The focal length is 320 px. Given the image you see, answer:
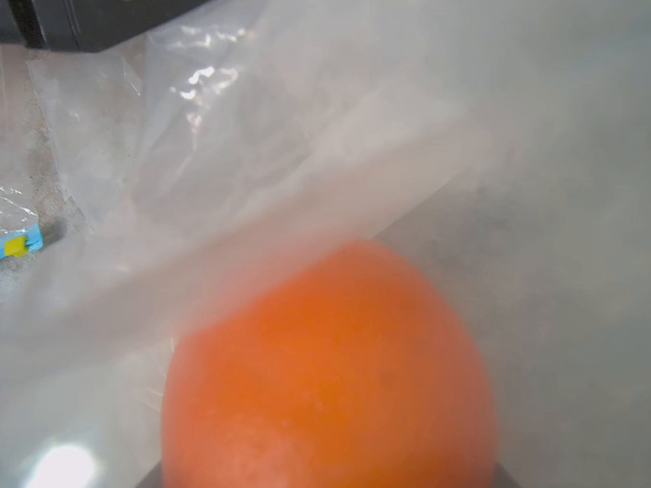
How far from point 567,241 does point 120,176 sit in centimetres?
23.4

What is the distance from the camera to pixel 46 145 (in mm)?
222

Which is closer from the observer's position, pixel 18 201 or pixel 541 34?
pixel 541 34

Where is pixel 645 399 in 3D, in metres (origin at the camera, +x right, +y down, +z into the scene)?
(0.116, 0.052, 0.115)

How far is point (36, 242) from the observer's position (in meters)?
0.213

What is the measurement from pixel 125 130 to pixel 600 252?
252mm

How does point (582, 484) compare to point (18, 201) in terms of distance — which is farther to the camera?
point (18, 201)

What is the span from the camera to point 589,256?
125 millimetres

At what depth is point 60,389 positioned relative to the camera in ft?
0.632

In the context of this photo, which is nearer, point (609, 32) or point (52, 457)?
point (609, 32)

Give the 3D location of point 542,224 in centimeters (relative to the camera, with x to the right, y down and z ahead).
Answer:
(8.9, -0.7, 13.1)

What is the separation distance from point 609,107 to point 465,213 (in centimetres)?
6.7

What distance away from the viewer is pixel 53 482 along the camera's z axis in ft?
0.612

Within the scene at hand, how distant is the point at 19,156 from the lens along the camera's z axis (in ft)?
0.753

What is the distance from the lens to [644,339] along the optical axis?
0.384ft

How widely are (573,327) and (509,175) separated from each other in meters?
0.061

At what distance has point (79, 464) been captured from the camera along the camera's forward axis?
183mm

